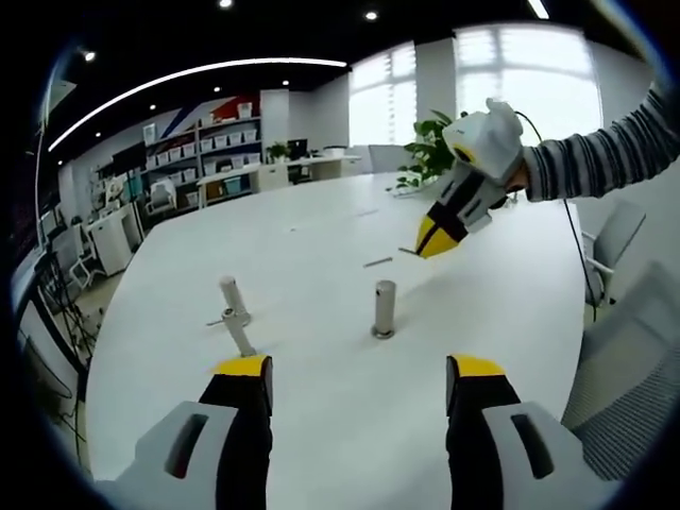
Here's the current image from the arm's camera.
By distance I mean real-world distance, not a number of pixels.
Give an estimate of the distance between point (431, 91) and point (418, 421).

It comes to 3.32 metres.

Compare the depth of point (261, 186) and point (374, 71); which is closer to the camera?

Point (261, 186) sits closer.

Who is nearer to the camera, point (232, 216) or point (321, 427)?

The nearer one is point (321, 427).

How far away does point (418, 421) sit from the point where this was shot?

0.15 metres, roughly.

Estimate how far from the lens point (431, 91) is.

Maybe 2.24 metres.

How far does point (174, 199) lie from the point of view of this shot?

Roughly 3.26 metres from the viewpoint.

